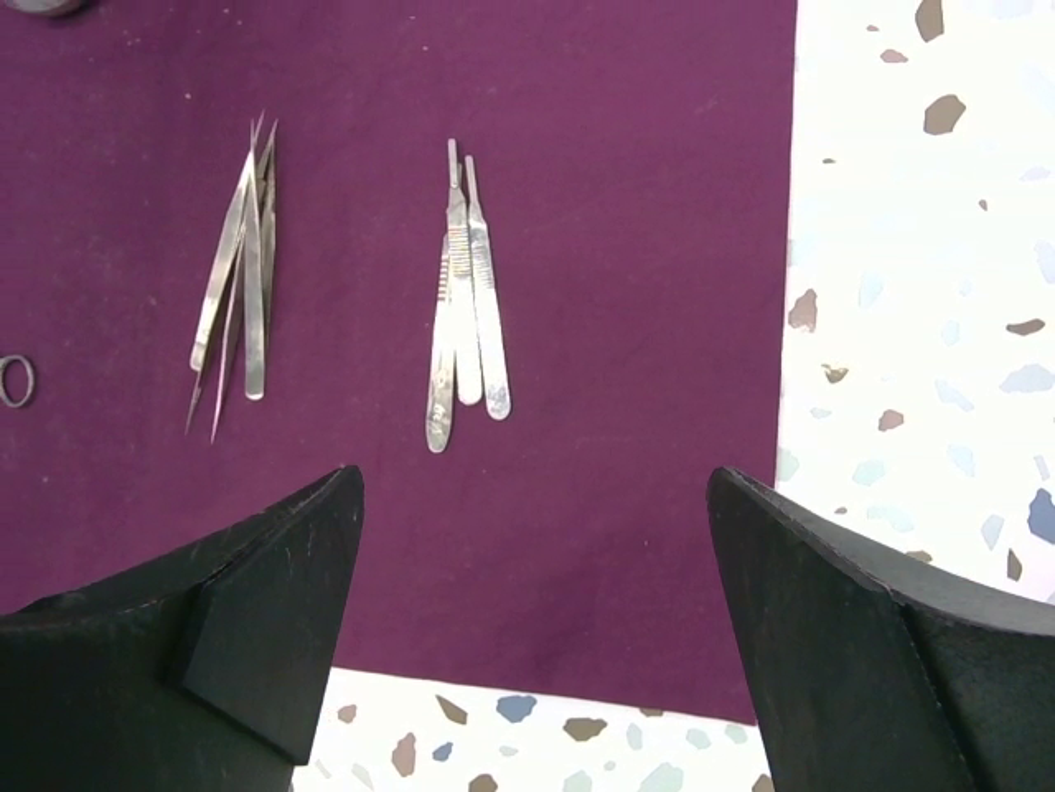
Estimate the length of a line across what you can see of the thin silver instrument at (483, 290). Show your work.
Physical size ≈ 12.4 cm
Endpoints: (467, 155), (500, 419)
Apparent size = sqrt((500 - 467)^2 + (419 - 155)^2) = 266 px
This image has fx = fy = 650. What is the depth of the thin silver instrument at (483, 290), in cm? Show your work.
Distance from the camera = focal length * physical size / apparent size = 650 * 12.4 / 266 = 30.3 cm
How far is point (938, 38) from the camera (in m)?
0.271
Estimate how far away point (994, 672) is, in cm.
5.5
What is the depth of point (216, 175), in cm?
32.7
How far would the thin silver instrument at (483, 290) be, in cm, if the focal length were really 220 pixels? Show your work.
Distance from the camera = focal length * physical size / apparent size = 220 * 12.4 / 266 = 10.3 cm
